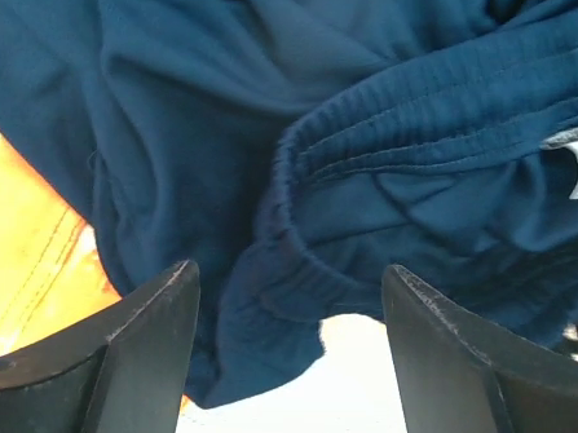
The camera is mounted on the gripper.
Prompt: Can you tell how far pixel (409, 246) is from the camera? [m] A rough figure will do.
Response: about 0.23 m

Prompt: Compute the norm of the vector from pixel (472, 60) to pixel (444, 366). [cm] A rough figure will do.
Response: about 12 cm

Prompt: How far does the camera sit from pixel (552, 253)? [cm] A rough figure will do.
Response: about 22 cm

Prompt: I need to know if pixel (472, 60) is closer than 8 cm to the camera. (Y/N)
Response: N

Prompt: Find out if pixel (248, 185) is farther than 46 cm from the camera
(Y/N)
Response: N

